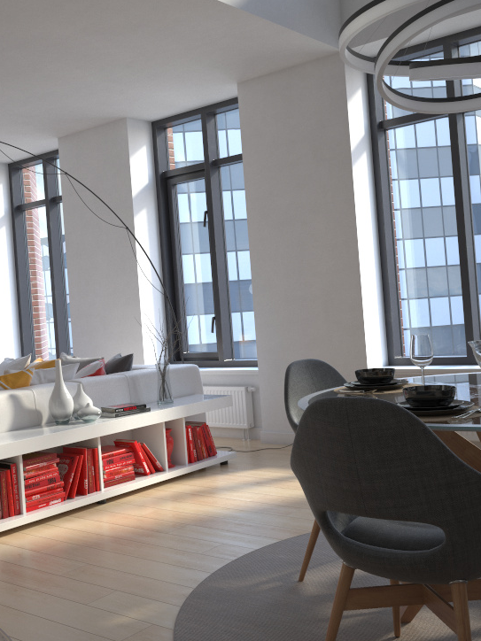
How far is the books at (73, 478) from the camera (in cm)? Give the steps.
Edges: (83, 451), (66, 498)
Real span ~ 30.2 cm
Span in pixels = sqrt((83 - 66)**2 + (498 - 451)**2) = 50 px
Focal length ~ 790 px
Depth = focal length * real span / span in pixels = 790 * 30.2 / 50 = 477.2 cm
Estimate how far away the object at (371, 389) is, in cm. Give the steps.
Edges: (335, 388), (403, 386)
Real span ~ 27.2 cm
Span in pixels = sqrt((403 - 335)**2 + (388 - 386)**2) = 68 px
Depth = focal length * real span / span in pixels = 790 * 27.2 / 68 = 316.0 cm
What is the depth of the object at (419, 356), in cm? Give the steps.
Edges: (423, 334), (423, 385)
Real span ~ 19.0 cm
Span in pixels = 385 - 334 = 51 px
Depth = focal length * real span / span in pixels = 790 * 19.0 / 51 = 294.3 cm
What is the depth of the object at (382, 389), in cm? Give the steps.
Edges: (343, 386), (420, 384)
Real span ~ 31.2 cm
Span in pixels = sqrt((420 - 343)**2 + (386 - 384)**2) = 77 px
Depth = focal length * real span / span in pixels = 790 * 31.2 / 77 = 320.1 cm
